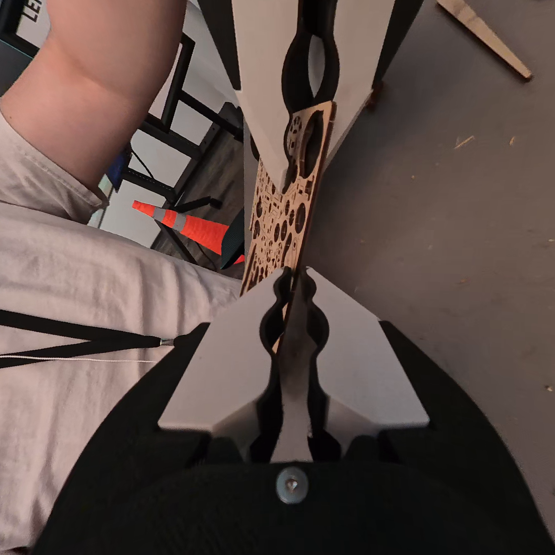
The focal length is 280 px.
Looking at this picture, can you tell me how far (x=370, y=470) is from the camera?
1.93 inches

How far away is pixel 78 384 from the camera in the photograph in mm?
294

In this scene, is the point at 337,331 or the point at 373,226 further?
the point at 373,226

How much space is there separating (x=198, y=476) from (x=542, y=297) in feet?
0.41

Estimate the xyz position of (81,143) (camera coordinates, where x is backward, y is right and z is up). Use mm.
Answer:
(-337, -216, 147)

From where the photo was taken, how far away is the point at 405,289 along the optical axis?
141mm

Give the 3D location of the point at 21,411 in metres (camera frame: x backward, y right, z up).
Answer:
(-0.273, -0.237, -0.127)

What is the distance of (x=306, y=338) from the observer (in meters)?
0.19

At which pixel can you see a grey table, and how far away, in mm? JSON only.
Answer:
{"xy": [467, 247], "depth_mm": 122}

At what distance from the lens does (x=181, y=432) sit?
6.3cm

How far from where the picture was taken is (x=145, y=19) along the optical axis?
24.8 cm

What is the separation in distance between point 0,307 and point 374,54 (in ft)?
1.28

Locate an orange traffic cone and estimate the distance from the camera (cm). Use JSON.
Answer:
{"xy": [195, 228], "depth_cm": 183.4}

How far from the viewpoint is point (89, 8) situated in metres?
0.24

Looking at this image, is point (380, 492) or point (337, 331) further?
point (337, 331)

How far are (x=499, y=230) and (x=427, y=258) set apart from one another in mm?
32

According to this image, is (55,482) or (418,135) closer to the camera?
(418,135)

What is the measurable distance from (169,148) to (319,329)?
9.873 feet

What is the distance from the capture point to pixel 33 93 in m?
0.31
